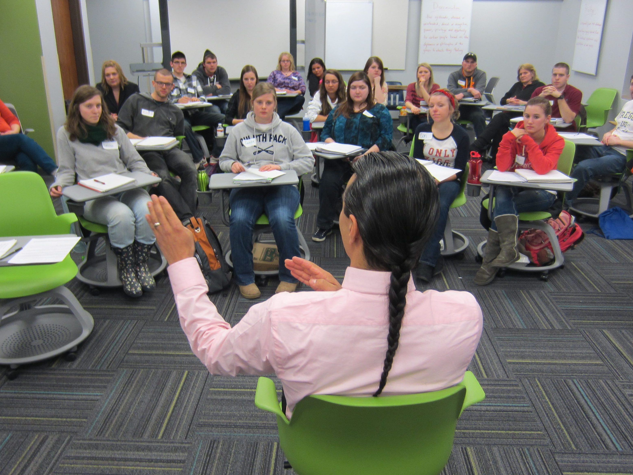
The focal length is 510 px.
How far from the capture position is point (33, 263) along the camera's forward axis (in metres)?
1.91

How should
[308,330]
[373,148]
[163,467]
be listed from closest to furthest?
[308,330] < [163,467] < [373,148]

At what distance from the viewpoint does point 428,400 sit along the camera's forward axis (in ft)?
3.05

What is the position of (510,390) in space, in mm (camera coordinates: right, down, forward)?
(859, 674, 2218)

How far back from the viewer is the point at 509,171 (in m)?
3.28

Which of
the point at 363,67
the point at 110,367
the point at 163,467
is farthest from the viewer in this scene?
the point at 363,67

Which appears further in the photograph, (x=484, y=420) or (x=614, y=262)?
(x=614, y=262)

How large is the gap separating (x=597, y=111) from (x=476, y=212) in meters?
2.78

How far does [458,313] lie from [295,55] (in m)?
7.77

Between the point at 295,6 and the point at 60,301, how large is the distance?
6.35m

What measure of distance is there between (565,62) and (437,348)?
6.87 m

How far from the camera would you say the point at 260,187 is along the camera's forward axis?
10.5 ft

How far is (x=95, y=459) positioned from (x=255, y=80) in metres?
4.41

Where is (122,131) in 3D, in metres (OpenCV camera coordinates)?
(-1.25, -0.69, 3.31)

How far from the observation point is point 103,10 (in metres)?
8.02

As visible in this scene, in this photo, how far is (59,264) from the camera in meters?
2.57

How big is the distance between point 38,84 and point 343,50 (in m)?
4.67

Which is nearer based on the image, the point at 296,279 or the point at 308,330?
the point at 308,330

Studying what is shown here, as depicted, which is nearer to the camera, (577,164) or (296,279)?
(296,279)

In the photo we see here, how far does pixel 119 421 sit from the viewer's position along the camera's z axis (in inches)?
81.0

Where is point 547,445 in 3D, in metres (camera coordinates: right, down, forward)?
(0.88, 0.79, 1.91)

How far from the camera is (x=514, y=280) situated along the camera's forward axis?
3267 mm

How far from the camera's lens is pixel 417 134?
3529mm
